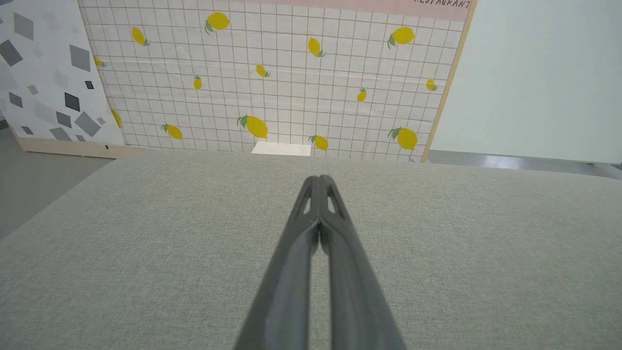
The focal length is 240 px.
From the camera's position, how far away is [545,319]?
19.0cm

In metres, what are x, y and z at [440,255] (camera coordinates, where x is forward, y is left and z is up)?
(0.244, -0.137, -0.094)

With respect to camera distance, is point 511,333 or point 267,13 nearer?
point 511,333

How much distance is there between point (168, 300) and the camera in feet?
0.64

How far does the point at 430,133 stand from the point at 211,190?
83.9 cm

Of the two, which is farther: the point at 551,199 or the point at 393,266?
the point at 551,199

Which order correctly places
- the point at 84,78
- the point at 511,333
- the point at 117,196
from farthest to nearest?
the point at 84,78, the point at 117,196, the point at 511,333

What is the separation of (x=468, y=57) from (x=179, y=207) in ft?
3.60

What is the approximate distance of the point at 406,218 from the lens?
0.29m

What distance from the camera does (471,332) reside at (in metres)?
0.18

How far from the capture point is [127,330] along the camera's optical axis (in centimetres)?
17.2

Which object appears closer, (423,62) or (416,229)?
(416,229)

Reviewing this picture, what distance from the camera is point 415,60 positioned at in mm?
768

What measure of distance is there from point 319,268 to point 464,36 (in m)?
0.86

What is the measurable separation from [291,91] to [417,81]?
0.43 m

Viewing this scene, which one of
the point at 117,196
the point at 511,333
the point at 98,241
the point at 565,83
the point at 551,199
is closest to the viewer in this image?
the point at 511,333

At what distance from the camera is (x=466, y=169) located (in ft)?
1.41

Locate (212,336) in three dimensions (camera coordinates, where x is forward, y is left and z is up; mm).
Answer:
(173, 73, -129)

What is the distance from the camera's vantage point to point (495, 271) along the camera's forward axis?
230mm

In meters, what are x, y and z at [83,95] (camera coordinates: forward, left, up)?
(0.868, 0.863, 0.270)

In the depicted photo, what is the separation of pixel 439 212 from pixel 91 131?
127.6cm

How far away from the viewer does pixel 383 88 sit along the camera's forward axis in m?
0.82

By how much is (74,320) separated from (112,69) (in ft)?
3.10
